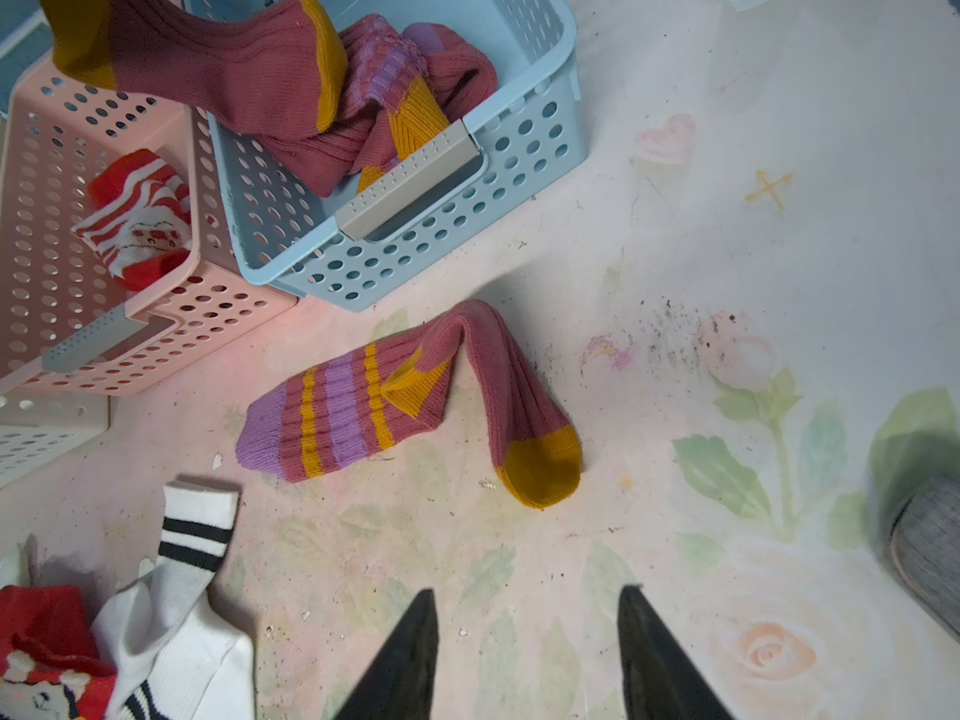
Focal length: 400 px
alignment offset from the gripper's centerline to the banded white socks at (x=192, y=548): Left by 24.9 cm, then down by 16.1 cm
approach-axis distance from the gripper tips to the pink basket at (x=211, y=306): 21.3 cm
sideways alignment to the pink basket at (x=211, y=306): Left by 22.0 cm
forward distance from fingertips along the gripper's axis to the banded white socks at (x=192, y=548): 15.5 cm
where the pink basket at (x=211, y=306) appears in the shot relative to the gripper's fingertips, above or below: Above
